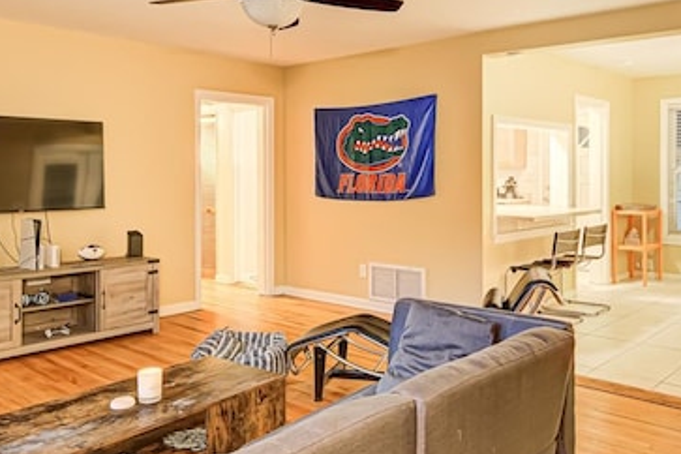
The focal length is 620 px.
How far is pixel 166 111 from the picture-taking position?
5843 mm

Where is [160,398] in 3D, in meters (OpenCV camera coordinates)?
(-0.72, 0.69, 2.69)

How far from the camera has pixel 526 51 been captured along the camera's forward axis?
471cm

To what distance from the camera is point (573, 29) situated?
4371 millimetres

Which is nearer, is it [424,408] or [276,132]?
[424,408]

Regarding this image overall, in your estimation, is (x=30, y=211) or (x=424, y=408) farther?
(x=30, y=211)

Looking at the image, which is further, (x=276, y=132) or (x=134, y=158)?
(x=276, y=132)

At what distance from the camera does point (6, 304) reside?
4.60 meters

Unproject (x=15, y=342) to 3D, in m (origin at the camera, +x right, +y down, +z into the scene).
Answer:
(-2.24, 0.79, 4.66)

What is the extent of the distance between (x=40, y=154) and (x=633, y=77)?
676 cm

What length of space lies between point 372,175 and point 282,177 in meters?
1.30

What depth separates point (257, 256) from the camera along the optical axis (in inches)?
289

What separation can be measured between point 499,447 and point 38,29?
4808 millimetres

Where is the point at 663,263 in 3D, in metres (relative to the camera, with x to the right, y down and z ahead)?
(4.08, 0.46, 7.57)

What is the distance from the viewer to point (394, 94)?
18.7 feet

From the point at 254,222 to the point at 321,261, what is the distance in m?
1.40

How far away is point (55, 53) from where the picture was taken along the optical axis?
5.14 meters

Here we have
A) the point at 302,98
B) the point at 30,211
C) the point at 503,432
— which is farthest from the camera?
the point at 302,98

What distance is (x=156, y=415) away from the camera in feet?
8.28

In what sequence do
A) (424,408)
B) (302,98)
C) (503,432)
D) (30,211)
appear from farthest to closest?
(302,98) → (30,211) → (503,432) → (424,408)

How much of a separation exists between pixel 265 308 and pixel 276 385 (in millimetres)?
3335

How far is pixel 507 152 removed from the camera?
6796 mm

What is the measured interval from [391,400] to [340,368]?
246 cm
